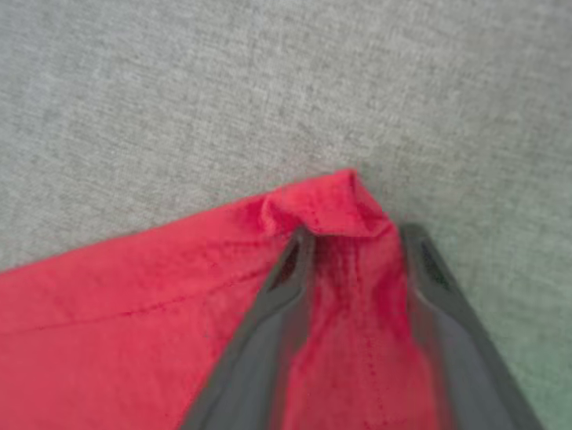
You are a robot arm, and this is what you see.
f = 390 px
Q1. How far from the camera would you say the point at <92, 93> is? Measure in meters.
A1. It's roughly 0.107 meters from the lens.

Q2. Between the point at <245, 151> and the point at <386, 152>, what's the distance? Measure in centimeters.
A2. Around 3.5 centimeters, point to point.

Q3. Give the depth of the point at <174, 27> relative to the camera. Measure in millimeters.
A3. I'd estimate 99 millimeters.

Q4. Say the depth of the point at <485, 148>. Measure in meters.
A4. Roughly 0.082 meters from the viewpoint.

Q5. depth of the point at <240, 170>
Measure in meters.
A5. The camera is 0.099 meters from the point at <240, 170>.

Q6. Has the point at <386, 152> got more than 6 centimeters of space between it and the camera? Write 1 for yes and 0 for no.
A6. 1

